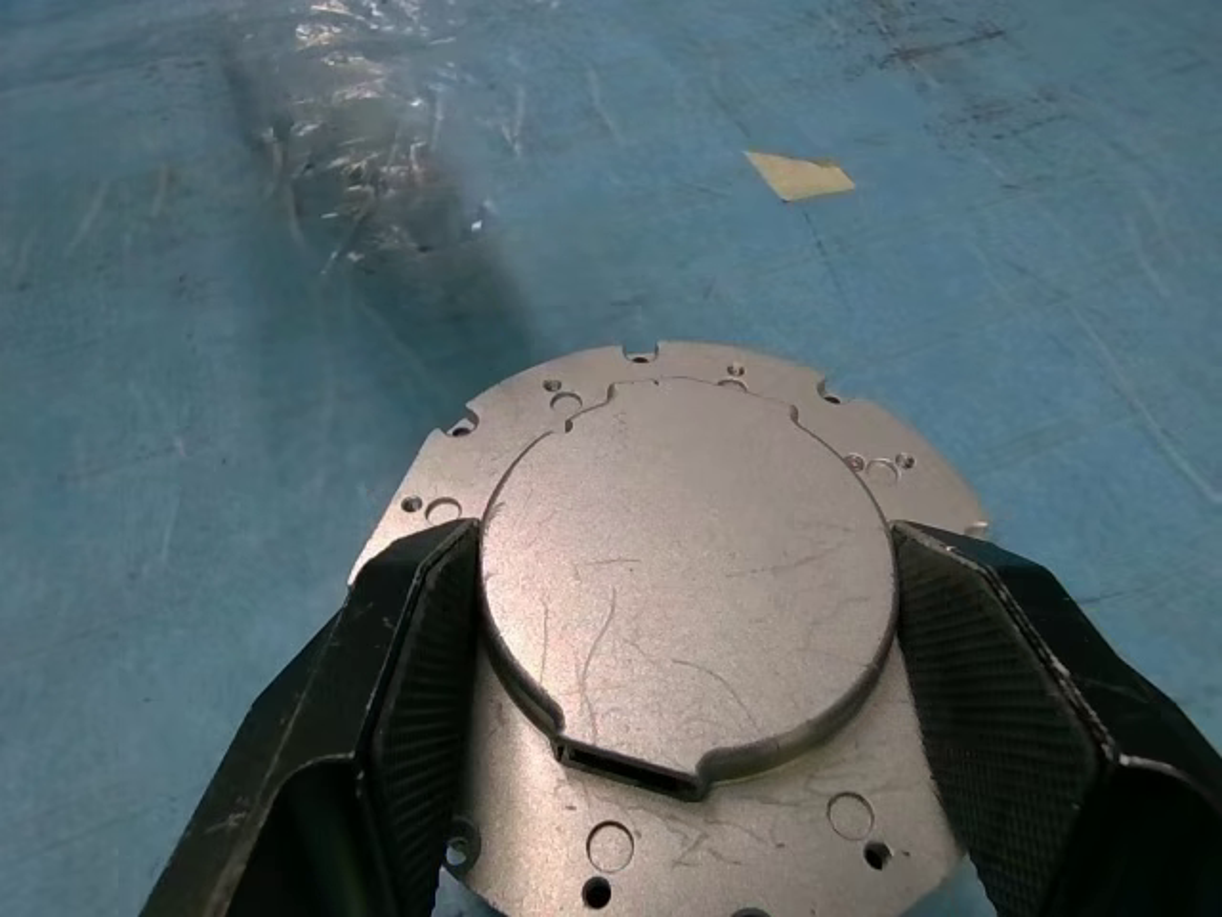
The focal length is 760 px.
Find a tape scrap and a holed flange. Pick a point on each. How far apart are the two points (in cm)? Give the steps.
Tape scrap: at (799, 176), depth ≈ 23.7 cm
Holed flange: at (554, 404), depth ≈ 12.0 cm
Gap across the image ≈ 10.7 cm
Depth gap = 23.7 − 12.0 = 11.7 cm
Total distance = √(gap across the image² + depth gap²) = √(10.7² + 11.7²) = 15.9 cm
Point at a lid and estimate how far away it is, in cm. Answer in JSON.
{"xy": [686, 574], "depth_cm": 9.5}
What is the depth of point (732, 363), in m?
0.126
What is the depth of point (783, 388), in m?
0.123
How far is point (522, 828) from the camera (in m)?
0.082
